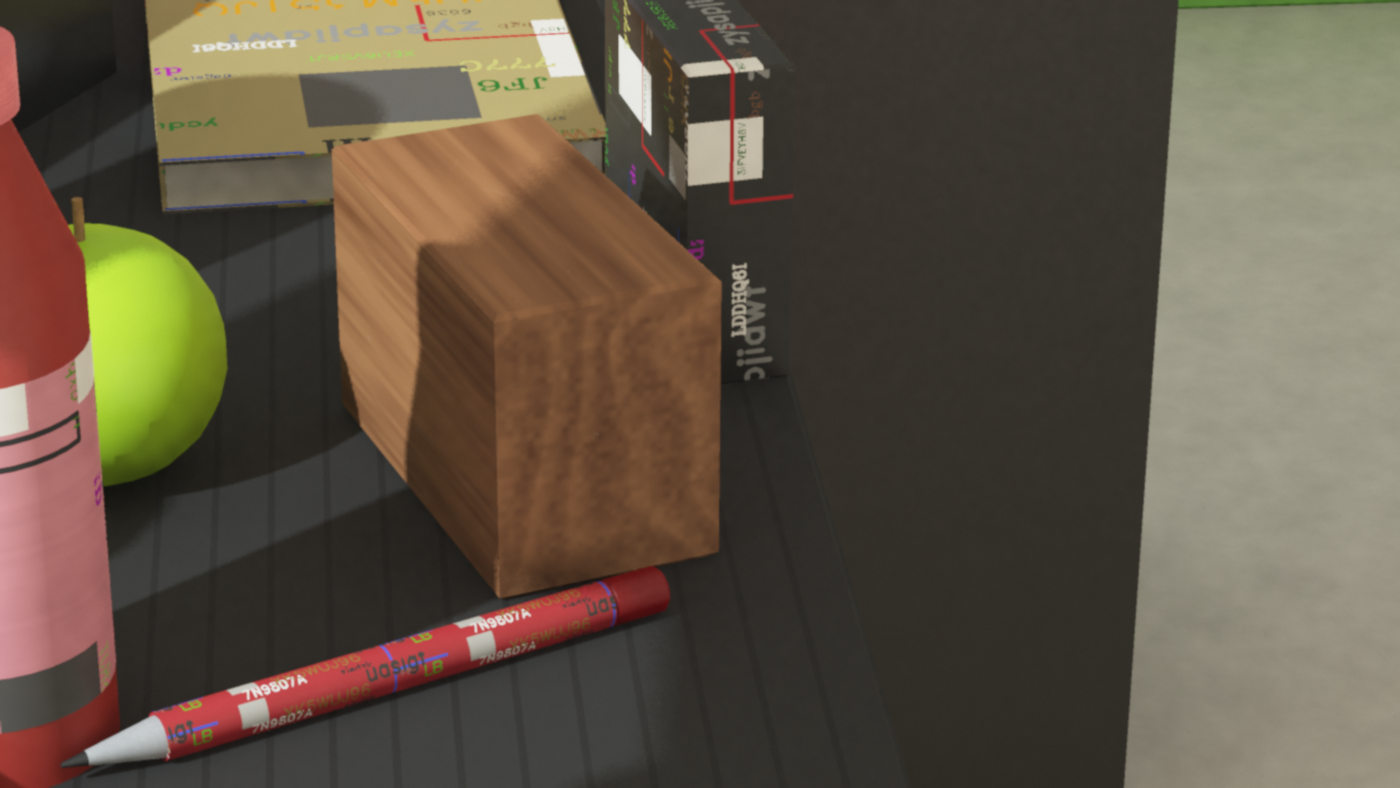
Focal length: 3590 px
the block at 529,352 → the pen at 383,669 length:
8 centimetres
estimated 3D distance, pixel 554,2 to the box at 710,156:
24 centimetres
Distance (pixel 258,230, pixel 695,85):
17 centimetres
the box at 710,156 camera distance:
87 centimetres
